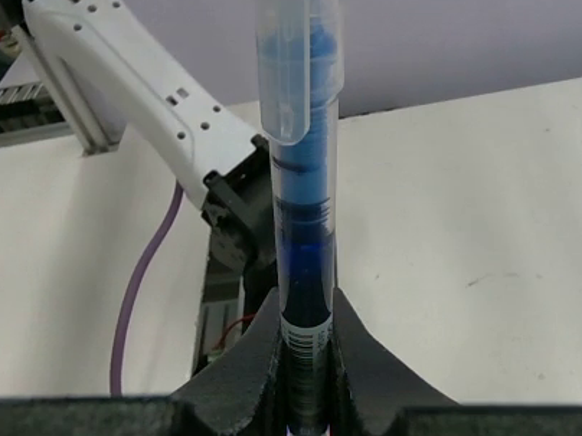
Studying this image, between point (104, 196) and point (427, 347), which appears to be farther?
point (104, 196)

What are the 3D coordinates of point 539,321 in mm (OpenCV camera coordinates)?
(196, 82, 437)

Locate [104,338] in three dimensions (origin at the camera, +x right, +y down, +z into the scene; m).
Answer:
(-0.169, 0.110, 0.521)

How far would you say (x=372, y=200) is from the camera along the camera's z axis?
22.43 inches

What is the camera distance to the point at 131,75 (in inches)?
15.59

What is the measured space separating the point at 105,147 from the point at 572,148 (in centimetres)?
54.9

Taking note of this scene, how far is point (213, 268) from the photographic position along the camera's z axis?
55.1 cm

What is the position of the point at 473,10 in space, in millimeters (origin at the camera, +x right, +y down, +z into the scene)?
(203, -232, 621)

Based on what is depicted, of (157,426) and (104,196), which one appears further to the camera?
(104,196)

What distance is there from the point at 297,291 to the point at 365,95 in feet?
2.101

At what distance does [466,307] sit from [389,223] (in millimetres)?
118

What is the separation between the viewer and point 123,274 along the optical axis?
571 millimetres

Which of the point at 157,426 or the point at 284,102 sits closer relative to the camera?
the point at 157,426

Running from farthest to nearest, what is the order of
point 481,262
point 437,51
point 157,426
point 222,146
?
point 437,51 > point 481,262 > point 222,146 > point 157,426

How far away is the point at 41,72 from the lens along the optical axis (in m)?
0.657

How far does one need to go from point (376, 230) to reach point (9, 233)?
0.420m

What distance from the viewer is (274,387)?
8.3cm

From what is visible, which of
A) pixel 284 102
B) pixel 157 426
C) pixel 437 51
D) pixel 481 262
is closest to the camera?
pixel 157 426

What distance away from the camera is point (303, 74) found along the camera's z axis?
0.213 ft

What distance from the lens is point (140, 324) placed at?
0.525 m

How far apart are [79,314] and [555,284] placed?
1.414ft

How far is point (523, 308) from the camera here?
44.8cm

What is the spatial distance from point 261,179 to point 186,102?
76 millimetres
